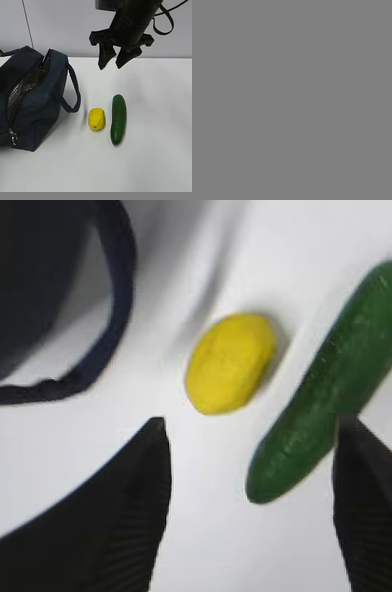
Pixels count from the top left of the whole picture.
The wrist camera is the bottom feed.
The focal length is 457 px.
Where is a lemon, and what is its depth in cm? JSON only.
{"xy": [229, 363], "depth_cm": 26.5}
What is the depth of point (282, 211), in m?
0.283
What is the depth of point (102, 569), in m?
0.069
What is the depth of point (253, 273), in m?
0.295
